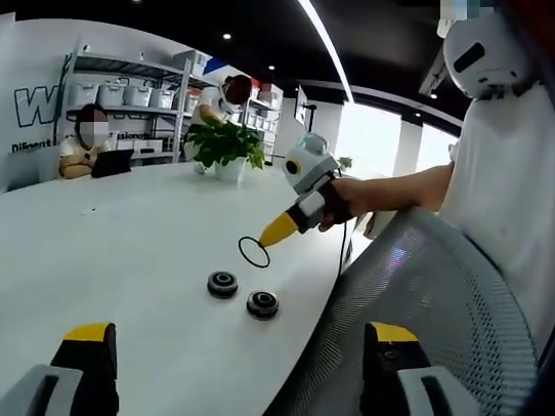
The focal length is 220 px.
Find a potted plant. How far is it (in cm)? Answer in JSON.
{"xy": [225, 144], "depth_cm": 90.2}
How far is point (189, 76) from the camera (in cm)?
230.0
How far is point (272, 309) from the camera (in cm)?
26.4
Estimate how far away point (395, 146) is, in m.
4.42
